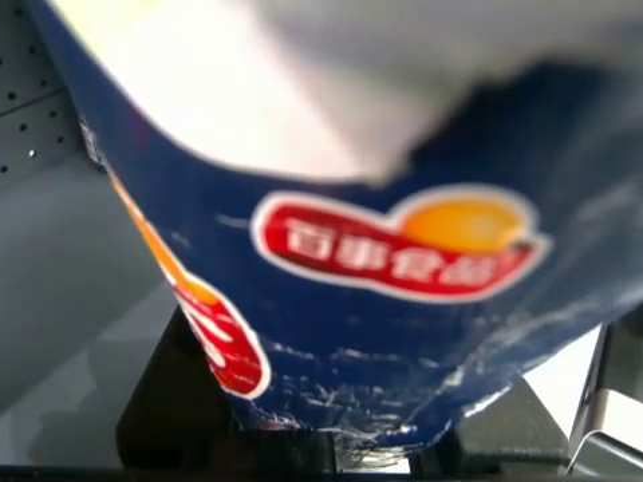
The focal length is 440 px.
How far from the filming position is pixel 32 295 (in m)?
0.252

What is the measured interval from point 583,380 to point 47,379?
537 mm

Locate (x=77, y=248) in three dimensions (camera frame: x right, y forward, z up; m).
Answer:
(-0.168, 0.284, -0.005)

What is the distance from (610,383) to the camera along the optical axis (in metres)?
0.480

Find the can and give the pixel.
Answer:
(387, 268)

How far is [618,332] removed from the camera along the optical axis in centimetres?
53.0

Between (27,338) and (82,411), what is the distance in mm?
58

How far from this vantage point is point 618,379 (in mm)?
484

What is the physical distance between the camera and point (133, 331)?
252 mm

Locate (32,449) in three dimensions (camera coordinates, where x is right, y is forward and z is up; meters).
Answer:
(-0.142, 0.199, -0.102)

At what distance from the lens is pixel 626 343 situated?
20.48 inches

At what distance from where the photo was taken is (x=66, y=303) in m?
0.254

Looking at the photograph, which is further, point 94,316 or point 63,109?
point 63,109

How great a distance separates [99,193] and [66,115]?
0.234 feet

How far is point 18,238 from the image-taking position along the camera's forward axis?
279mm

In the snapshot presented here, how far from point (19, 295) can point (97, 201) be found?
9.5cm
